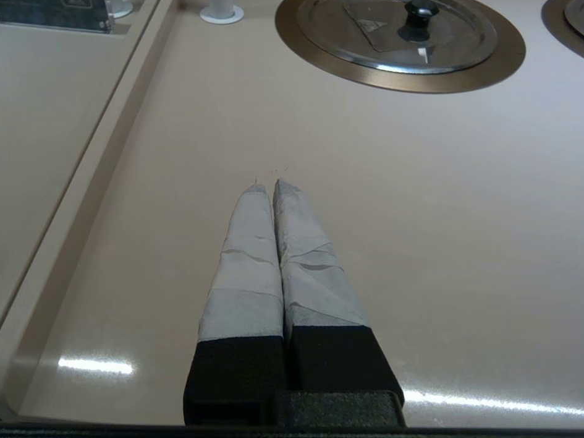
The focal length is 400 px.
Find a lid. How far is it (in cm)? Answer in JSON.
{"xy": [416, 33], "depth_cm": 46.6}
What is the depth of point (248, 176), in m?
0.33
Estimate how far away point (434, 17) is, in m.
0.49
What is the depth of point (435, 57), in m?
0.43
